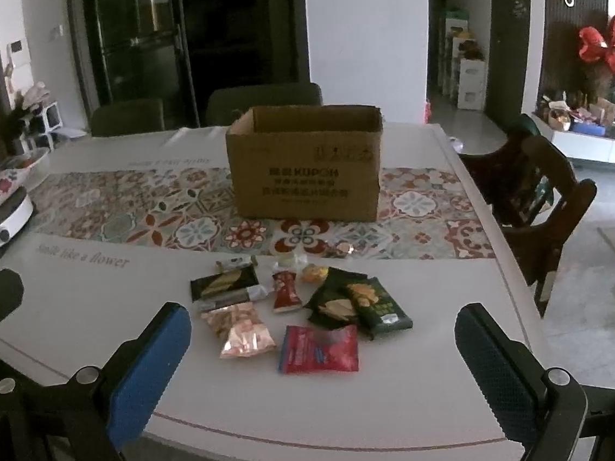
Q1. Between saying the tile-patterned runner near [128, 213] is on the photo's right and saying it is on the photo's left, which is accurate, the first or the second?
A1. the second

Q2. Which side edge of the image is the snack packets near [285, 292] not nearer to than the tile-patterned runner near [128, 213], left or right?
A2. left

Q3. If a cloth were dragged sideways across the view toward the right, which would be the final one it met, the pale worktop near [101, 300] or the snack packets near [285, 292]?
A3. the snack packets

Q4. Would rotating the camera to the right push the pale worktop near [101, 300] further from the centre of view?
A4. yes

